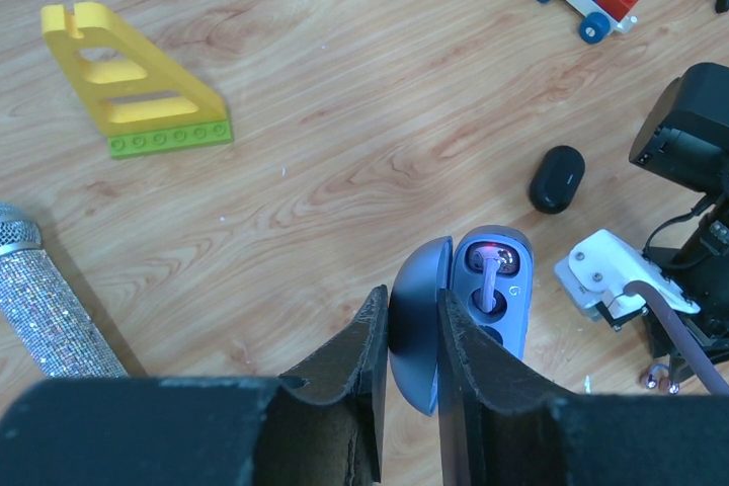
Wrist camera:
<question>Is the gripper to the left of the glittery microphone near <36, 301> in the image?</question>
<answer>No.</answer>
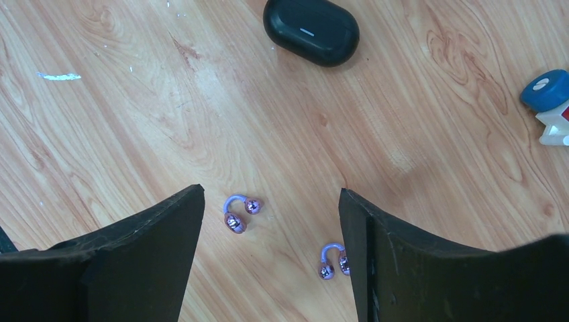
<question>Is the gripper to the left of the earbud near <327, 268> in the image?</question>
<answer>Yes.</answer>
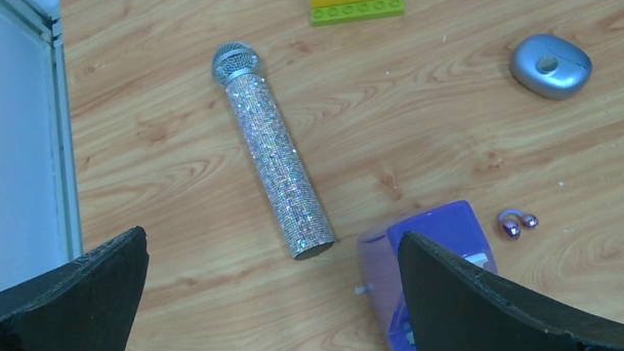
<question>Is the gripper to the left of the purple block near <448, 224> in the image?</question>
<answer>Yes.</answer>
